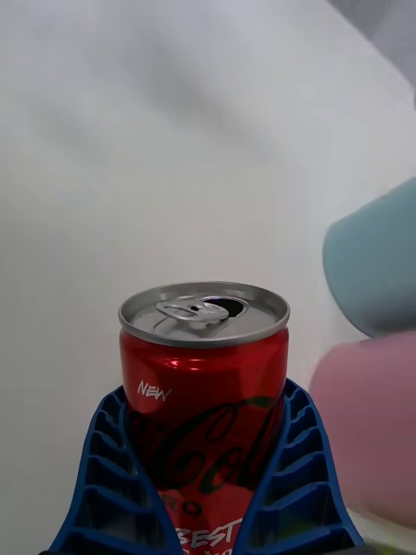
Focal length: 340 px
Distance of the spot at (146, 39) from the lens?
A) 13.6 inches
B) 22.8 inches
A) 13.6 inches
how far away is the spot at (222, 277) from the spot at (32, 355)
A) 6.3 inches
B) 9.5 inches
A) 6.3 inches
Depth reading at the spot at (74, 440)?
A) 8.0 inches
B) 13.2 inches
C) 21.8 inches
A) 8.0 inches
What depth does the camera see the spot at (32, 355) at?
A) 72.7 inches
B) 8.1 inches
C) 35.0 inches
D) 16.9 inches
B) 8.1 inches
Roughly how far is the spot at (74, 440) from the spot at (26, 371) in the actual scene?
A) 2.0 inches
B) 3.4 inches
A) 2.0 inches
